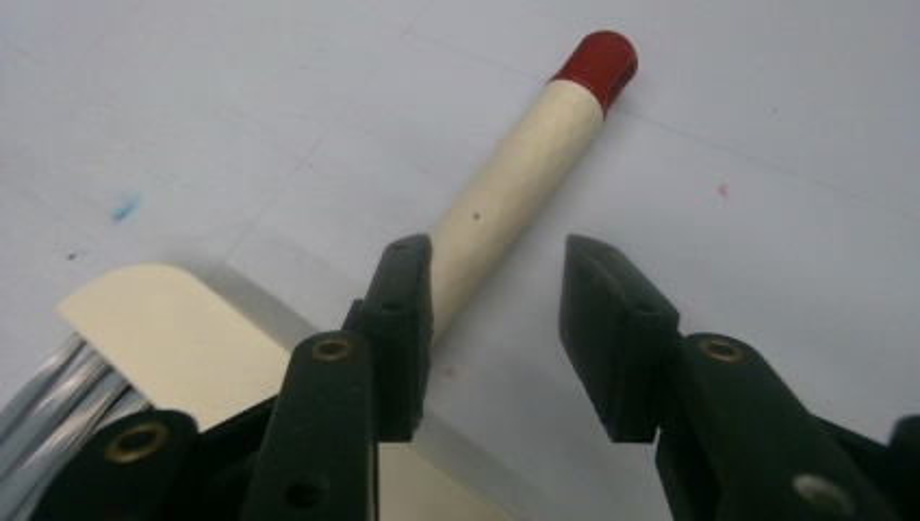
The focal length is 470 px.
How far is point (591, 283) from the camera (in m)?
0.09
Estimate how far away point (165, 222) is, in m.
0.16
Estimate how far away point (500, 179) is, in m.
0.14
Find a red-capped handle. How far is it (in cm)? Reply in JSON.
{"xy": [602, 64], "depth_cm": 15.6}
